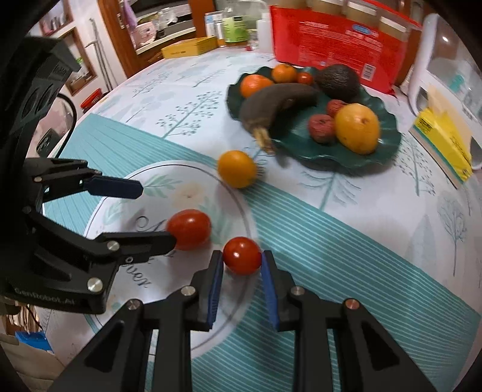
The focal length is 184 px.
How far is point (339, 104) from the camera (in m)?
0.172
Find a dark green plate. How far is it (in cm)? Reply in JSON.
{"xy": [388, 144], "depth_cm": 15.4}
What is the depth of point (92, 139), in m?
0.257
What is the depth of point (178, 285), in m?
0.131
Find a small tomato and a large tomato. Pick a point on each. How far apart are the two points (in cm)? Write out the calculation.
Small tomato: pixel (241, 256), depth ≈ 11.7 cm
Large tomato: pixel (188, 225), depth ≈ 12.7 cm
Difference across the image ≈ 4.2 cm
Depth difference = 12.7 − 11.7 = 1.0 cm
Straight-line distance = √(difference across the image² + depth difference²) = √(4.2² + 1.0²) = 4.3 cm
